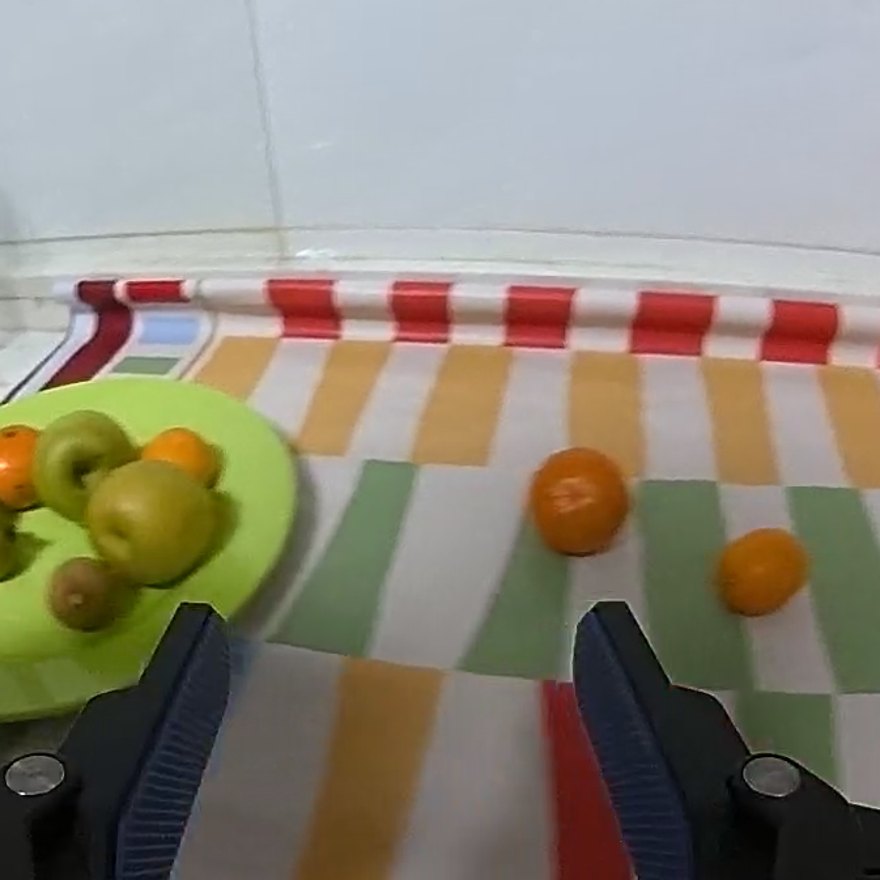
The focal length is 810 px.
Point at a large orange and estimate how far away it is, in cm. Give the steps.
Pixel: (582, 492)
Endpoints: (579, 447), (579, 555)
Span in the image = 555 - 447 = 108 px
Actual span ~ 4.2 cm
Distance = focal length * actual span / span in the image = 810 * 4.2 / 108 = 31.5 cm
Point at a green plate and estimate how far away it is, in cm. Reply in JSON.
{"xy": [0, 657], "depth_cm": 27.4}
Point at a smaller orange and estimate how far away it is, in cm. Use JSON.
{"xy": [764, 568], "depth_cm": 26.8}
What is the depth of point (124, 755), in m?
0.082
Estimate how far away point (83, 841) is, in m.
0.069
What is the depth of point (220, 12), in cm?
40.2
